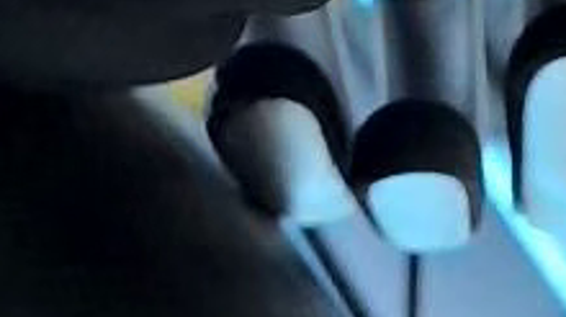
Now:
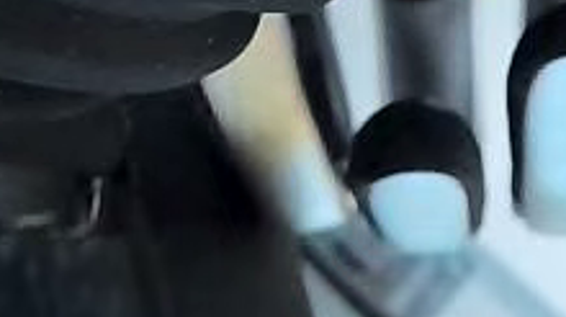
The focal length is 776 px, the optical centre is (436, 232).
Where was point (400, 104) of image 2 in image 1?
moved
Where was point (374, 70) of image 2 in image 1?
moved
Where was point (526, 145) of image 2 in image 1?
on the gripper
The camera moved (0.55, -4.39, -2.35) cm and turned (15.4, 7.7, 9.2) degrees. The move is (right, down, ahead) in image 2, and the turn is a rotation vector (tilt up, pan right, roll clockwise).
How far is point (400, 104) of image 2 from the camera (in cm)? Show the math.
In image 1: it moved, so can't triangulate
Depth ≈ 11.2 cm
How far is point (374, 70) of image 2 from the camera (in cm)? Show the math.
In image 1: it moved, so can't triangulate
Depth ≈ 11.0 cm
